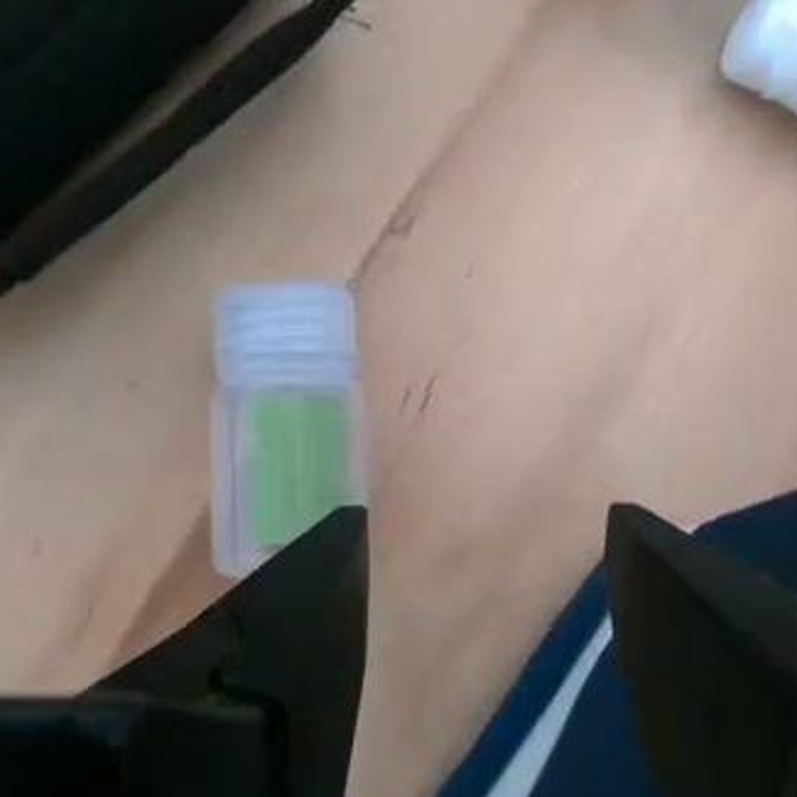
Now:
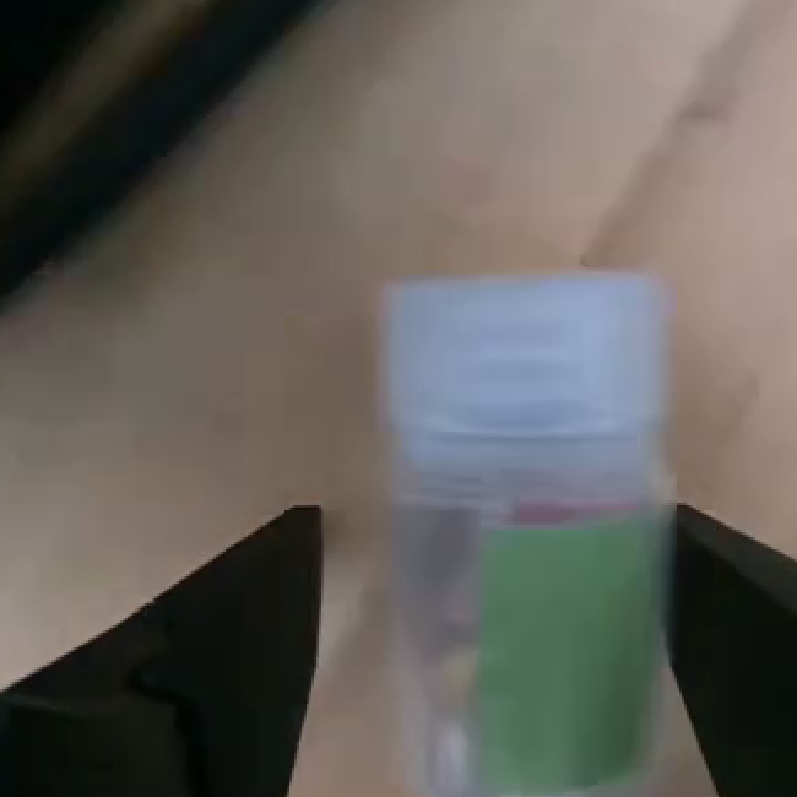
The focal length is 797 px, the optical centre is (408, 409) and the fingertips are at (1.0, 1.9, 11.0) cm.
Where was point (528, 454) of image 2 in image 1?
[288, 361]
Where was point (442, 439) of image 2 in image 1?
[247, 357]
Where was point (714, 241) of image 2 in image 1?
[405, 299]
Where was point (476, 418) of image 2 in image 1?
[263, 343]
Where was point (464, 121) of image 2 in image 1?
[266, 227]
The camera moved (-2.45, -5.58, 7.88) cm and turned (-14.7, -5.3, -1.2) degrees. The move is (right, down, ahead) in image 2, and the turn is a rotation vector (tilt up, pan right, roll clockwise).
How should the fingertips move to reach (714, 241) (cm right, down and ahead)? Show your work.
Same point in image 1: (405, 299)
Lens distortion: small
Without the rotation = (405, 299) rotated by (14.7, 5.3, 1.2) degrees = (487, 78)
Parallax in x = 487 - 714 = -227 px
Pixels from centre = 487 - 408 = 79 px
Depth = (focal length * move right - pixels from centre * move ahead) / parallax = (797 * (-2.45) - 79 * 7.88) / (-227) = (-1952.65 - 622.52) / (-227) = -2575.17 / (-227) = 11.3 cm
Right of the camera = (x - centre x) * depth / focal length = (714 - 408) * 11.3 / 797 = 4.3 cm
Down from the camera = (y - centre y) * depth / focal length = (241 - 409) * 11.3 / 797 = -2.4 cm
Offset = (right, down, depth) - fingertips = (4.3, -2.4, 11.3) - (1.0, 1.9, 11.0) = (3.3, -4.3, 0.3) cm
Between the fingers? no
